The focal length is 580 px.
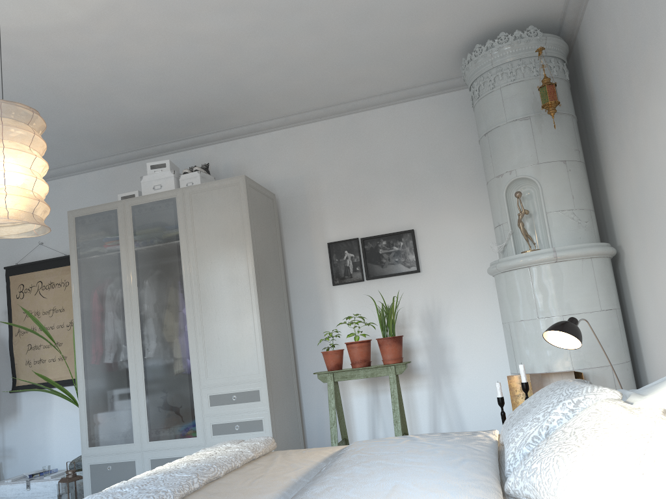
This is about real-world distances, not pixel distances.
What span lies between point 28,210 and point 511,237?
2661 mm

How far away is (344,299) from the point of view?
4.47 m

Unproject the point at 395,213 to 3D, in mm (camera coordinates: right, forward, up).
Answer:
(484, 4443, 360)

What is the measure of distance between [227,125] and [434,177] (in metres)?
1.73

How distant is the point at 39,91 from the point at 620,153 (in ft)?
11.9

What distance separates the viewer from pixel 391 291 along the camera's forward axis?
14.4 ft

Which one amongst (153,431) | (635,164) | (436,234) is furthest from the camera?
(153,431)

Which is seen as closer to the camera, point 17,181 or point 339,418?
point 17,181

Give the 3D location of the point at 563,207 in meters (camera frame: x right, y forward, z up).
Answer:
(1.39, 3.47, 0.32)

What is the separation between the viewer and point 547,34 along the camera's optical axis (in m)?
3.63

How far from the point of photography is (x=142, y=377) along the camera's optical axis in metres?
4.00

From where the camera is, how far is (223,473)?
6.17 ft

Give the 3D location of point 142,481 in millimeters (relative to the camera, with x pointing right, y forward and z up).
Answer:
(-572, 1728, -665)

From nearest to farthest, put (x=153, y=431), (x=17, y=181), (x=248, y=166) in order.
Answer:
(x=17, y=181)
(x=248, y=166)
(x=153, y=431)

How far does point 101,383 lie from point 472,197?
15.1 feet

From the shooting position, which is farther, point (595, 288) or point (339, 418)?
point (339, 418)

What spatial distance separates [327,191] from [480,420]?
2076mm

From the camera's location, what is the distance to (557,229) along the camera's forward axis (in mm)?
3448

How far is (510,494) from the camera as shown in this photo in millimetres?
1376

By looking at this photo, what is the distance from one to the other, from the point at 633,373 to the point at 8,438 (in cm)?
502

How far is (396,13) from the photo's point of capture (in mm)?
3404

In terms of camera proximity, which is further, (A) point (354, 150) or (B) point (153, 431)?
(B) point (153, 431)

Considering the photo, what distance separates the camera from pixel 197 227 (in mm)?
4029
